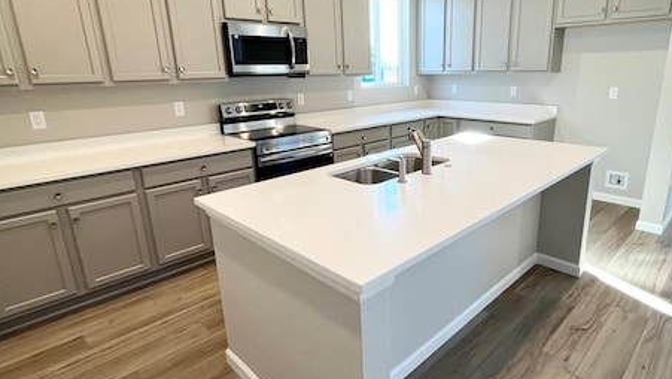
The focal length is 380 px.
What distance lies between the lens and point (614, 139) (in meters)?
3.67

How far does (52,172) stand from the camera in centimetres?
241

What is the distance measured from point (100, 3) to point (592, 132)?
4.44 m

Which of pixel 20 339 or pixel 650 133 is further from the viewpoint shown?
pixel 650 133

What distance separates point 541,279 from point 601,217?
1550 mm

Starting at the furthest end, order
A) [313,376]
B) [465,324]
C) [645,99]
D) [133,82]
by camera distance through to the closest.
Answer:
[645,99] → [133,82] → [465,324] → [313,376]

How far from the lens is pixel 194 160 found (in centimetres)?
280

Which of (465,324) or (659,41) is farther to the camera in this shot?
(659,41)

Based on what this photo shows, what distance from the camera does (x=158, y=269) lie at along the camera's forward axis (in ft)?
9.38

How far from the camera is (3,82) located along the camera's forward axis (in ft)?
7.88

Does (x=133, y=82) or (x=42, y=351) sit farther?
(x=133, y=82)

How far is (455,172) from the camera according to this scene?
1.95 m

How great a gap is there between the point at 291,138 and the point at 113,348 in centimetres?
180

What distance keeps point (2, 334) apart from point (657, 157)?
4736 millimetres

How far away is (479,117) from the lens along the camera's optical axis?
4075mm

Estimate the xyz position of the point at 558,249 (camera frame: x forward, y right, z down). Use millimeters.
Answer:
(2591, 1599, 431)

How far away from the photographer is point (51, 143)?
278cm

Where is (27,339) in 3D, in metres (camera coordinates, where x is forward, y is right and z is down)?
(2.41, -1.70, 0.83)

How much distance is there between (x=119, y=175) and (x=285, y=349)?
5.39ft

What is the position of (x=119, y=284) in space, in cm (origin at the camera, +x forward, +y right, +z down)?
(276, -140, 62)

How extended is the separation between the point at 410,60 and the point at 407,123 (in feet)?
3.88

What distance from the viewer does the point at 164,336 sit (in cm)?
232

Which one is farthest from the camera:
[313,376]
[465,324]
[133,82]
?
[133,82]
